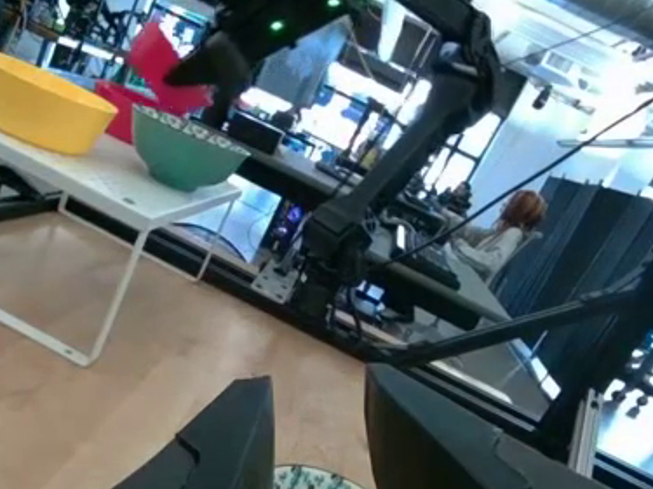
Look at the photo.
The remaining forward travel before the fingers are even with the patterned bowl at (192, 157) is 41.3 centimeters.
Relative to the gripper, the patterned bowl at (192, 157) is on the left.
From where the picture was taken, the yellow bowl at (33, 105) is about 42.5 centimeters away.
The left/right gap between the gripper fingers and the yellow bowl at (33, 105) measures 18.3 centimeters to the left.
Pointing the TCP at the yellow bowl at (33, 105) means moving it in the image up.
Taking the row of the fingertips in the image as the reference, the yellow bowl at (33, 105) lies above it.
